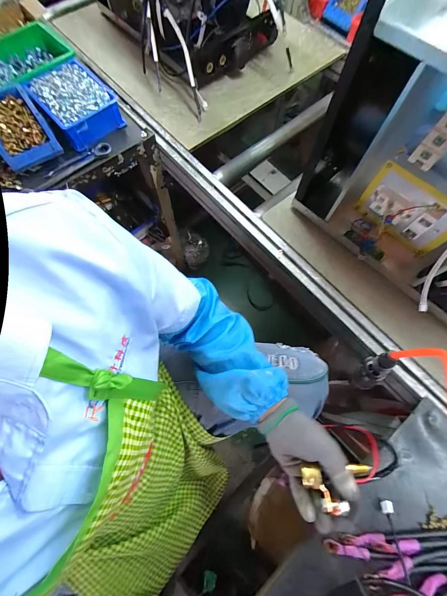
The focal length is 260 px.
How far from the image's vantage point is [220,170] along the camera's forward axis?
2.078 feet

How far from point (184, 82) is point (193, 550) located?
137.1 centimetres

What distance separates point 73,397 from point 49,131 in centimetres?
63.7

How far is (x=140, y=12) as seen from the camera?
29.86 inches

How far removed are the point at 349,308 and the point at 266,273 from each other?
849mm

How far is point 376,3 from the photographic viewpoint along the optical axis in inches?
10.47

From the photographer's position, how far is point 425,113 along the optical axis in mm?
363

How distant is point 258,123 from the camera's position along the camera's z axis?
0.934 m

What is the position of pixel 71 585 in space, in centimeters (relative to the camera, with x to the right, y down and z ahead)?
(-26.6, 50.4, 45.4)

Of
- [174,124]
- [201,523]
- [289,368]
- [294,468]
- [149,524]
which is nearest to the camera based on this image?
[294,468]

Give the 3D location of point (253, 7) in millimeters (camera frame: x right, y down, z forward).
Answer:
(87, -843, 752)

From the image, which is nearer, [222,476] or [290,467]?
[290,467]

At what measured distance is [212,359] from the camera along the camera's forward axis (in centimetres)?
39.1

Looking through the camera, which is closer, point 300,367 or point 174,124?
point 300,367

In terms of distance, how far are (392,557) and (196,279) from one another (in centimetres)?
48.4

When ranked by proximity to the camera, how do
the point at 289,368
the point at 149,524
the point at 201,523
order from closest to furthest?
1. the point at 289,368
2. the point at 149,524
3. the point at 201,523

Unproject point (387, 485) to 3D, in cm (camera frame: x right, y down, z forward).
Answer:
(25.6, 29.4, 40.5)

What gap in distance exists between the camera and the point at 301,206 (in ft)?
1.857

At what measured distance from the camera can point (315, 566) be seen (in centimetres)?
37.0

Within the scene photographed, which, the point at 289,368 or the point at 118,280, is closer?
the point at 118,280

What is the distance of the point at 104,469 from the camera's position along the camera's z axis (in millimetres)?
227

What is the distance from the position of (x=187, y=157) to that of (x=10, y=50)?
567mm

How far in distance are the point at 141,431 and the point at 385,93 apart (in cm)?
58.0
